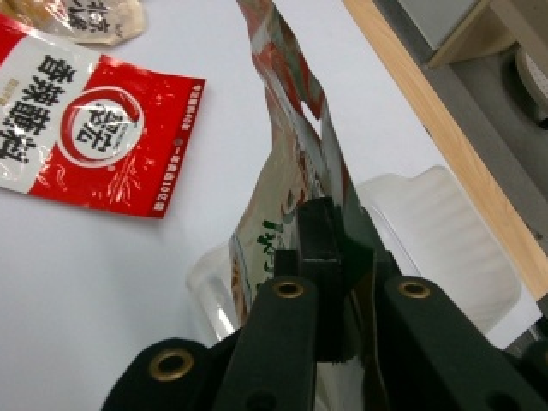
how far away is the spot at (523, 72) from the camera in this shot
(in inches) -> Approximately 63.7 in.
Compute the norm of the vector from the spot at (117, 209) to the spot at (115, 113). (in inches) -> Approximately 3.8 in.
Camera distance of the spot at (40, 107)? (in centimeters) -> Approximately 31.6 cm.
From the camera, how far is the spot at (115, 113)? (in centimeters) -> Approximately 33.8 cm.
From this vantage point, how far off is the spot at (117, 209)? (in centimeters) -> Approximately 29.7 cm.
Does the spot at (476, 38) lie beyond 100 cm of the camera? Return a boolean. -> True
